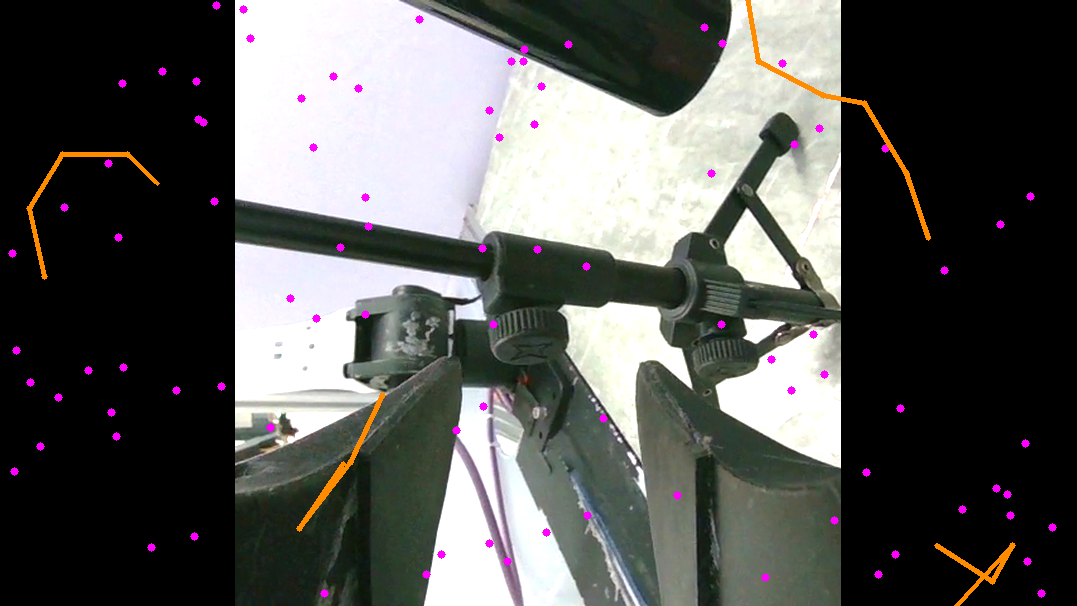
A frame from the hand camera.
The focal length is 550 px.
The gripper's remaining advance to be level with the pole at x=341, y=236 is 18 mm.
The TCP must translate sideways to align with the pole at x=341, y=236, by 52 mm left.
